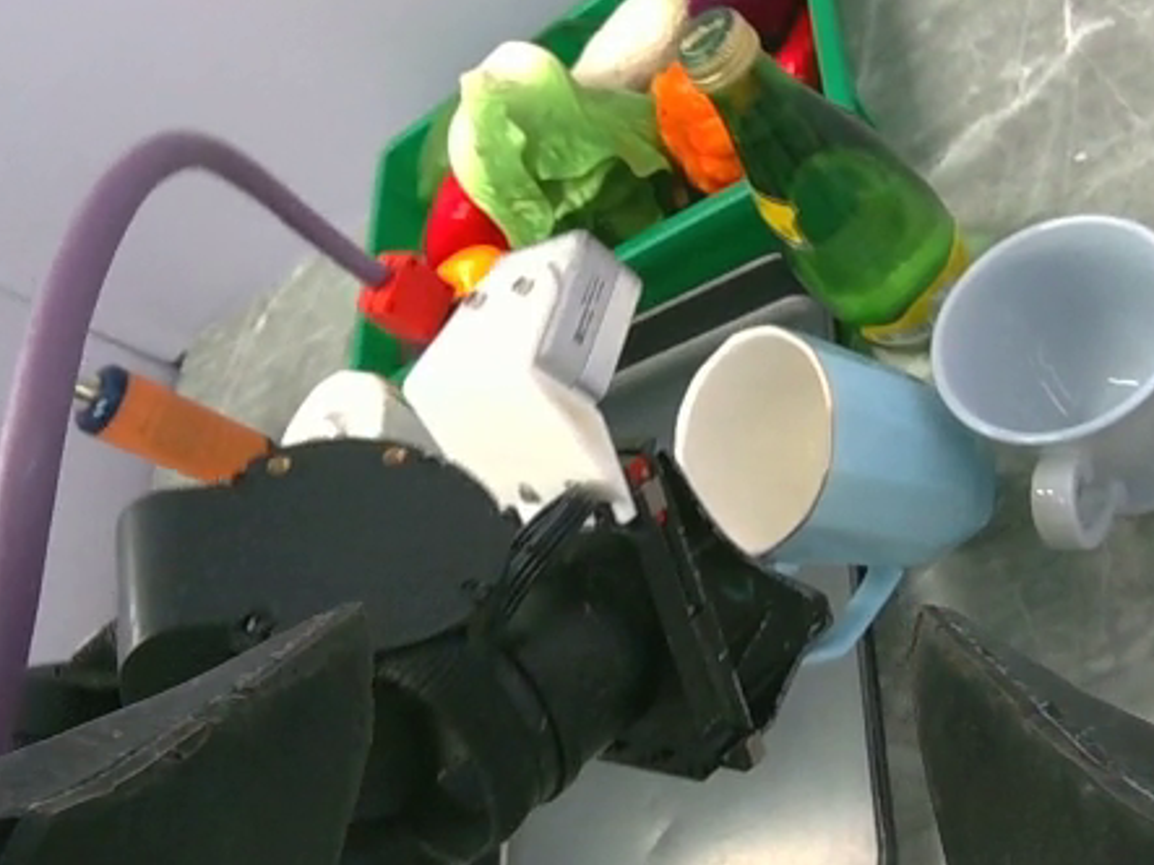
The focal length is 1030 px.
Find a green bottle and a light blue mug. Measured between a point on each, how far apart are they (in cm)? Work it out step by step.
Green bottle: pixel (853, 199), depth ≈ 40.7 cm
Light blue mug: pixel (879, 472), depth ≈ 34.2 cm
Difference across the image ≈ 11.1 cm
Depth difference = 40.7 − 34.2 = 6.5 cm
Distance = √(difference across the image² + depth difference²) = √(11.1² + 6.5²) = 12.9 cm
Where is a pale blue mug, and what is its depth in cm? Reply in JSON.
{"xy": [1074, 355], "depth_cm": 38.6}
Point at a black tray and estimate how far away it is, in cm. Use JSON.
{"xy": [709, 863], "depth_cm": 45.1}
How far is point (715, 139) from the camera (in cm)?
53.8
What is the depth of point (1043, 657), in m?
0.398
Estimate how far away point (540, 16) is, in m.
0.723
